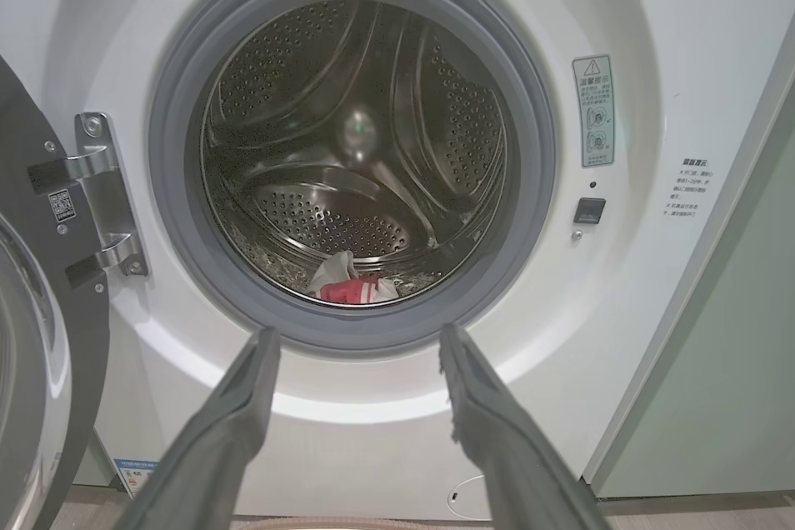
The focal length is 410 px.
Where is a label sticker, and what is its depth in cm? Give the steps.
Pixel: (593, 77)
Endpoints: (591, 57), (601, 164)
Size in the image = √((601 − 591)² + (164 − 57)²) = 107 px
True size ≈ 8.1 cm
Depth = focal length × true size / size in the image = 410 × 8.1 / 107 = 31.0 cm
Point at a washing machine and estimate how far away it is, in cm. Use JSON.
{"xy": [160, 148], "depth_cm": 32.8}
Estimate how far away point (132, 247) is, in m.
0.37
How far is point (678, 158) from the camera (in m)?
0.31
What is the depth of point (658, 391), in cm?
45.2
